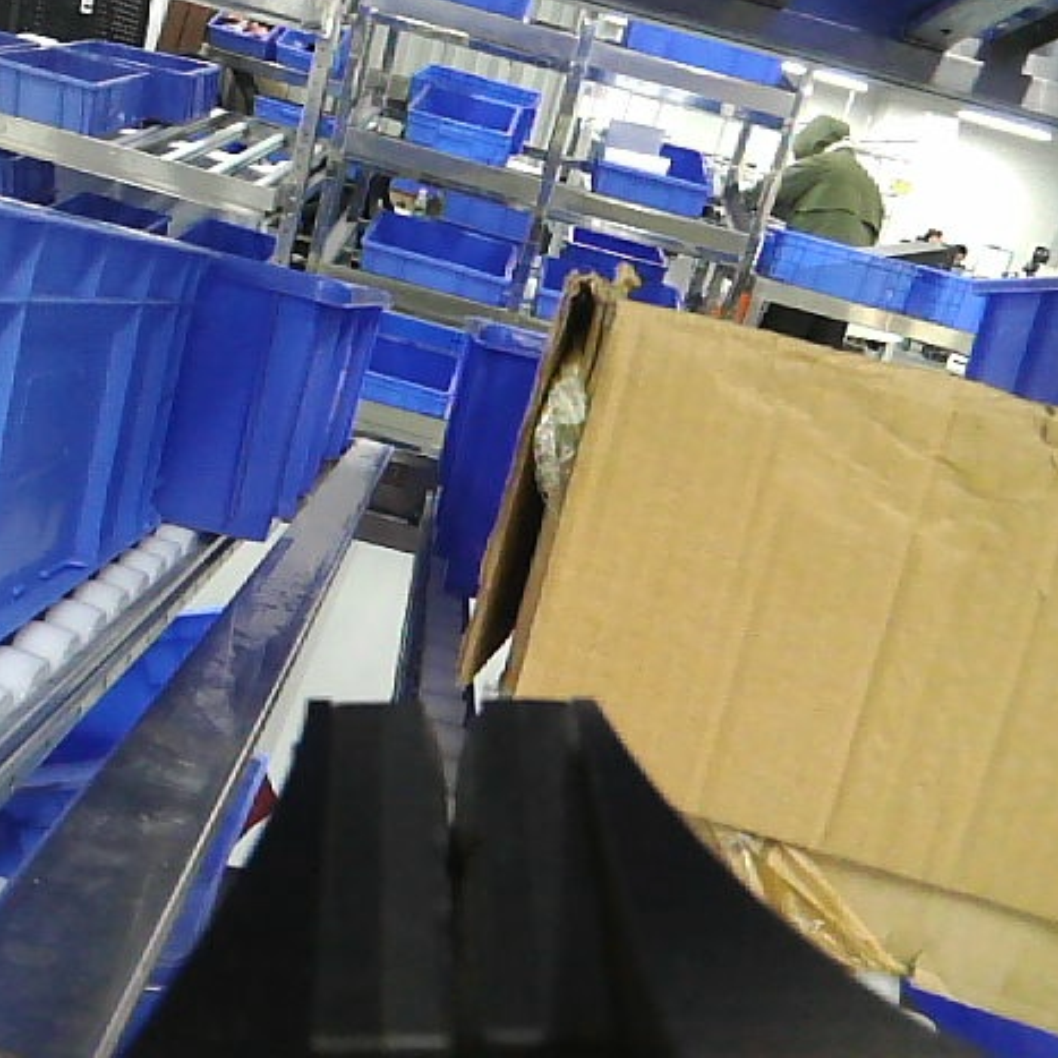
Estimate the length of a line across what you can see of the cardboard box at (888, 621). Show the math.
Actual size ≈ 15.3 cm
Edge pixels: (830, 857), (949, 377)
Apparent size = √((949 - 830)² + (857 - 377)²) = 495 px
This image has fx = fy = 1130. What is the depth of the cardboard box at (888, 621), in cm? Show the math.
Depth = focal length × actual size / apparent size = 1130 × 15.3 / 495 = 34.9 cm
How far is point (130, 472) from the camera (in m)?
0.566
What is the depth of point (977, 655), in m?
0.345
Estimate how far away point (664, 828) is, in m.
0.089
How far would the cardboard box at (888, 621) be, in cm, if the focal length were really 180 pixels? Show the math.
Depth = focal length × actual size / apparent size = 180 × 15.3 / 495 = 5.6 cm
